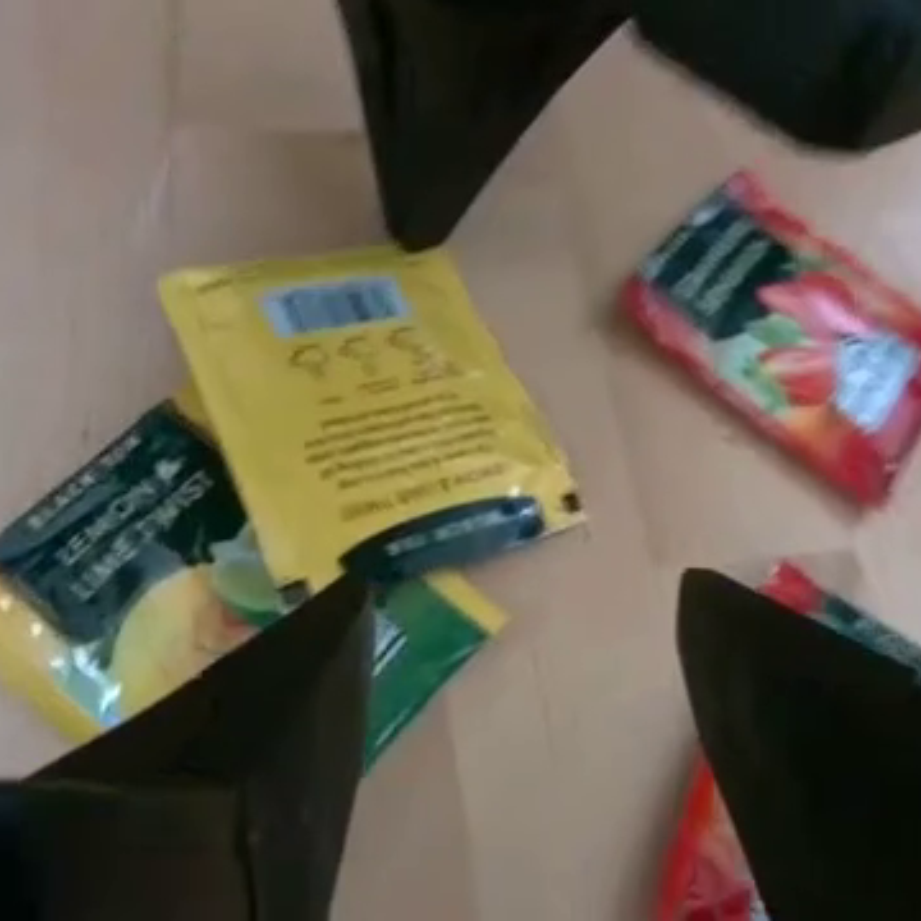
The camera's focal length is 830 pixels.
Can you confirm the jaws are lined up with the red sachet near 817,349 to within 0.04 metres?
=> No.
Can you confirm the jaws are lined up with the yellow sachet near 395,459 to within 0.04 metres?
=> Yes.
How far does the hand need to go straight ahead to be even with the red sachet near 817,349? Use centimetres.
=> 9.8 centimetres.
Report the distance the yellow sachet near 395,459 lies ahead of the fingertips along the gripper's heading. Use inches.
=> 2.1 inches.
